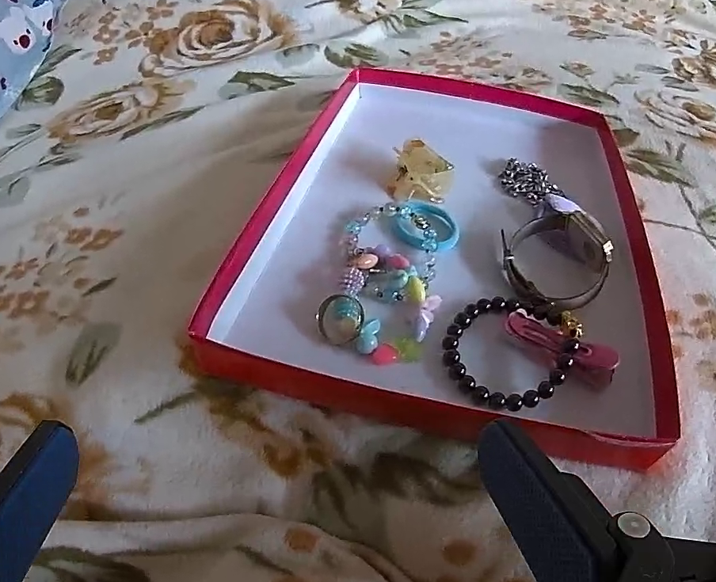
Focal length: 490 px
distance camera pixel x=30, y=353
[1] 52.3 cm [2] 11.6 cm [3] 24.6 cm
3
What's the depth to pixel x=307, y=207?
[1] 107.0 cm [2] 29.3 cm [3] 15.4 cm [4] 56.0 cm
2
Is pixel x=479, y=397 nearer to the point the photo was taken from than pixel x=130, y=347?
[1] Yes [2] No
1
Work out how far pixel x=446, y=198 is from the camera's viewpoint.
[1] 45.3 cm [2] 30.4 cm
2
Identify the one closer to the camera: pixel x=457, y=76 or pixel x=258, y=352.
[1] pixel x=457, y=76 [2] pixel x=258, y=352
2
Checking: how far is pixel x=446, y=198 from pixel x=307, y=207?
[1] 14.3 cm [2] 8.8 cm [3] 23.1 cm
2
